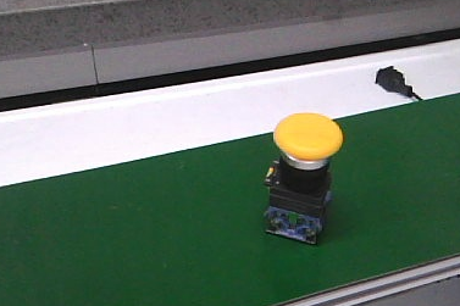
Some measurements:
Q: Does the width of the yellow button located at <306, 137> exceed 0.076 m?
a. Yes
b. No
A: b
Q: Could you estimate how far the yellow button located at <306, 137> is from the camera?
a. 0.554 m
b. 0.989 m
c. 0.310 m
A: c
